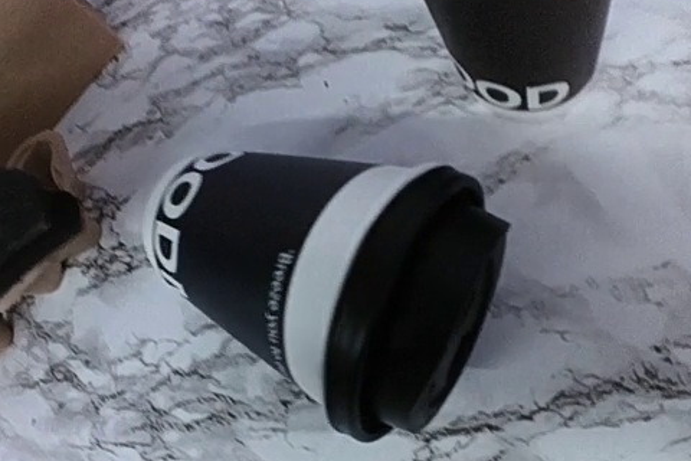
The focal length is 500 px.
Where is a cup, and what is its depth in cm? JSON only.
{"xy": [353, 271], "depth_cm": 12.0}
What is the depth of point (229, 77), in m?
0.280
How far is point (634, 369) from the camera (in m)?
0.163
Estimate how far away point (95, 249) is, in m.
0.285
